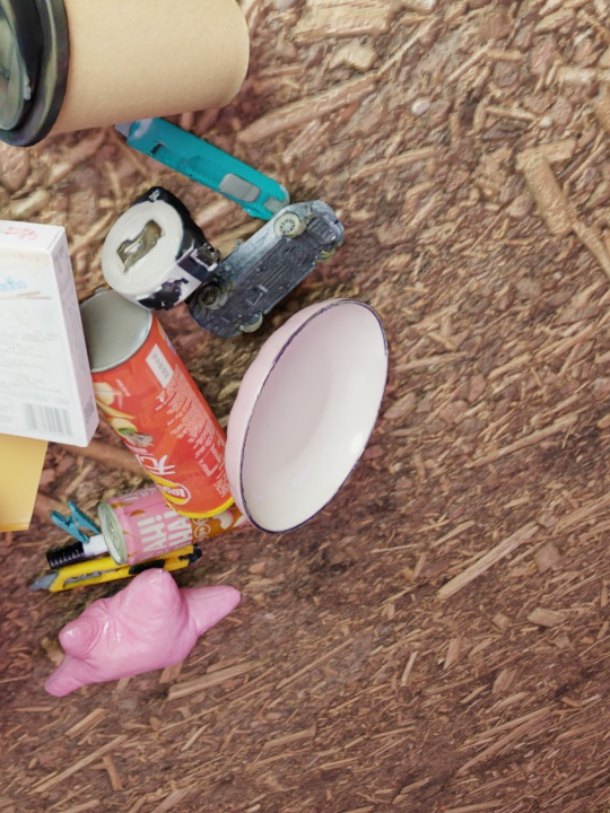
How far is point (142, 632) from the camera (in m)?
0.93
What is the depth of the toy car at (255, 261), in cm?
71.2
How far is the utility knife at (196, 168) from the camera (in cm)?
65.0
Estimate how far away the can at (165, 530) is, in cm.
87.1
